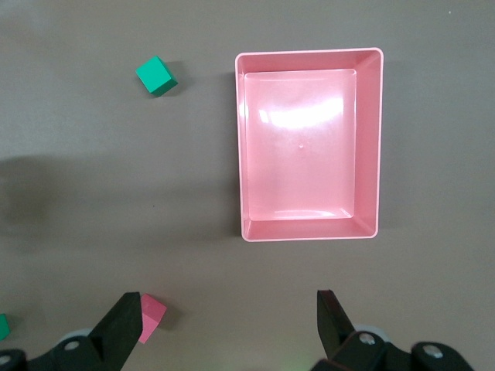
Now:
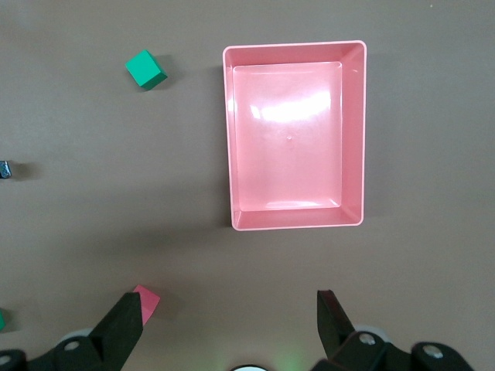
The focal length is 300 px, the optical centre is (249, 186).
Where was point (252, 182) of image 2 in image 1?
[262, 190]
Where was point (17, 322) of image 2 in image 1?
[22, 329]
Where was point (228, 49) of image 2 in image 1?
[241, 55]
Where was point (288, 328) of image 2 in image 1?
[297, 342]
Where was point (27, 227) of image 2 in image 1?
[34, 233]
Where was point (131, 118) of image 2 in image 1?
[140, 125]
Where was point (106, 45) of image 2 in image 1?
[117, 50]
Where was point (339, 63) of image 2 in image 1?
[354, 71]
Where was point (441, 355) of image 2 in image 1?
on the gripper
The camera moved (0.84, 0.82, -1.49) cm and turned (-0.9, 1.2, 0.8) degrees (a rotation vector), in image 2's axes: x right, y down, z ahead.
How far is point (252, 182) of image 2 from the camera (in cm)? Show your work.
In image 1: (262, 190)
Lens distortion: small
With the camera's turn undone = (262, 190) rotated by (0.9, -1.2, -0.8) degrees = (256, 185)
Shift in x = 256 - 252 = 4 px, too small to triangulate
Depth: about 63.0 cm
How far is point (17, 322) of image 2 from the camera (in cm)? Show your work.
In image 1: (22, 329)
Lens distortion: small
With the camera's turn undone = (22, 329) rotated by (0.9, -1.2, -0.8) degrees = (16, 329)
Shift in y = 329 - 322 = 7 px, too small to triangulate
Depth: about 69.1 cm
